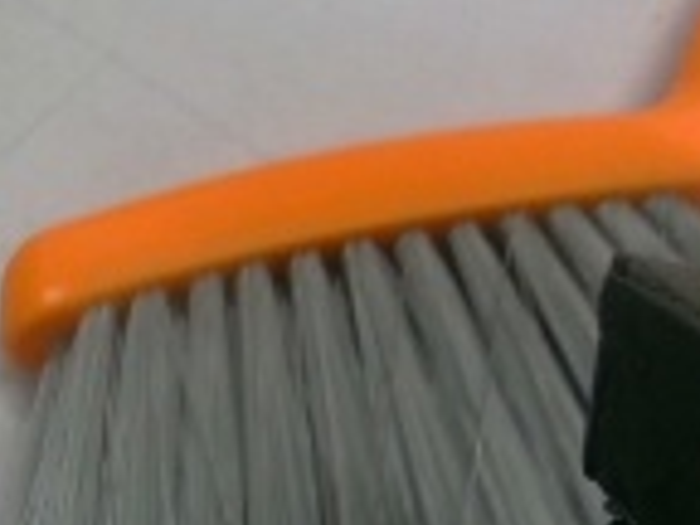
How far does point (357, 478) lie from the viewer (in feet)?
0.465

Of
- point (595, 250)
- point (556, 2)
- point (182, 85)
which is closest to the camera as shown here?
point (595, 250)

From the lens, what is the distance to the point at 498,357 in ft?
0.509

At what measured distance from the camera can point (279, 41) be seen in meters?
0.196

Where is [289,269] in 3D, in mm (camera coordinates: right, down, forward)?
(-10, 1, 157)

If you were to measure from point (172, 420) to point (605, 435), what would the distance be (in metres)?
0.064

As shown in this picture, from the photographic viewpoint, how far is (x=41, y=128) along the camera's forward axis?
17.8 cm

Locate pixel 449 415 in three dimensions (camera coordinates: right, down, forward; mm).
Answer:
(13, 21, 149)

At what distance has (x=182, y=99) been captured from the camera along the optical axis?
0.186 meters

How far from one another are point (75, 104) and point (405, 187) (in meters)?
0.062

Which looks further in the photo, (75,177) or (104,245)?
(75,177)

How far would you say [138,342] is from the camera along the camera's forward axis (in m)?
0.147

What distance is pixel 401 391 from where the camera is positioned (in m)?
0.149

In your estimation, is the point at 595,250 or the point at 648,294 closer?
the point at 648,294

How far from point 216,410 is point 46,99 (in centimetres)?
7.1

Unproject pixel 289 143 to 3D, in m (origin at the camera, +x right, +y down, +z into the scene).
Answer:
(-0.011, -0.021, 0.185)

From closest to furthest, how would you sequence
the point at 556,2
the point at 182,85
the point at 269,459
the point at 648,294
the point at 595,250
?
the point at 648,294 < the point at 269,459 < the point at 595,250 < the point at 182,85 < the point at 556,2

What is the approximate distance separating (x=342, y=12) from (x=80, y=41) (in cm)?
5.0

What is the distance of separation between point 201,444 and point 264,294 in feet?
0.079

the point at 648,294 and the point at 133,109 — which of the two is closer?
the point at 648,294

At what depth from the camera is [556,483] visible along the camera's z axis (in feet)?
0.483

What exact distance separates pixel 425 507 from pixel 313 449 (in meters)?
0.016

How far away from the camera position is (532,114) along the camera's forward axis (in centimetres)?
19.6
